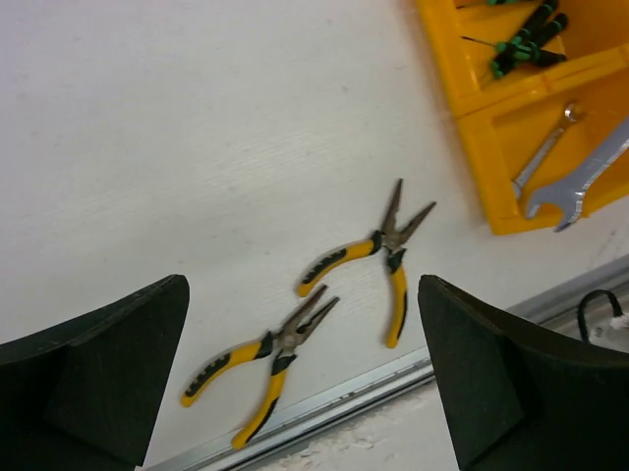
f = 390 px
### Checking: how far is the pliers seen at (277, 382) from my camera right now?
13.5 in

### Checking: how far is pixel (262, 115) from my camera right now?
13.7 in

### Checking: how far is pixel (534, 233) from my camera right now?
16.3 in

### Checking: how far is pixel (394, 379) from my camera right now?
15.0 in

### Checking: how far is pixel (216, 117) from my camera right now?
13.3 in

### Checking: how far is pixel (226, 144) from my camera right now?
13.4 in

